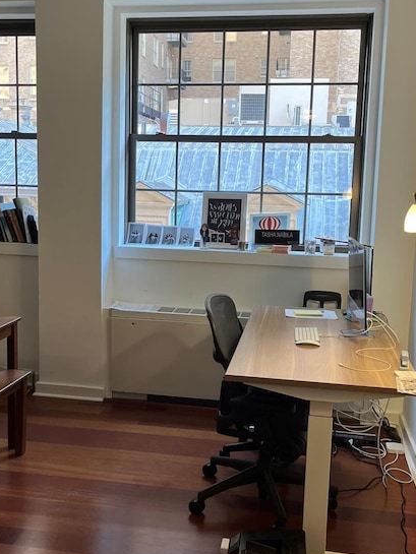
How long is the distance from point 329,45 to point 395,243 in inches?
55.1

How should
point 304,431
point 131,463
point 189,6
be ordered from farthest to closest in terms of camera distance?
point 189,6
point 131,463
point 304,431

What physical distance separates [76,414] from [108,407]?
24 cm

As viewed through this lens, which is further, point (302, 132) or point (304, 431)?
point (302, 132)

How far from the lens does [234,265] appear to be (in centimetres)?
411

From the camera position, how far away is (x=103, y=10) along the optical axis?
379cm

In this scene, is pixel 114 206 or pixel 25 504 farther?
pixel 114 206

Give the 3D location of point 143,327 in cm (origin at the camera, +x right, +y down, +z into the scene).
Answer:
(-44, 35, 408)

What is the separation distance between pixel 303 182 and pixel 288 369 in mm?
1978

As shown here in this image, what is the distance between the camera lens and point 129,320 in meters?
4.08

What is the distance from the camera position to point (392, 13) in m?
3.56

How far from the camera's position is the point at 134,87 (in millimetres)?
4235

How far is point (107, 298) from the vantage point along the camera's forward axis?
164 inches

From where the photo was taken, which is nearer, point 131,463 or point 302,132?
point 131,463

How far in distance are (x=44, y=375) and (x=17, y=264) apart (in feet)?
2.70

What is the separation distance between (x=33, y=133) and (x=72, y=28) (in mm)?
835

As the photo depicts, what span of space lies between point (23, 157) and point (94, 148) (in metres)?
0.75

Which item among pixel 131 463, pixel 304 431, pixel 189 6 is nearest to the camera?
pixel 304 431

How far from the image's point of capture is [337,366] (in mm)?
2535

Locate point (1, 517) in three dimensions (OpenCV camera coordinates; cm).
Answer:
(-93, 108, 267)

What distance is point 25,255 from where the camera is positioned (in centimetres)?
427

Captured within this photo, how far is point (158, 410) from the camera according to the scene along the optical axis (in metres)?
4.04

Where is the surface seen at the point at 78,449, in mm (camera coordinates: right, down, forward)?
(-729, 974, 3371)
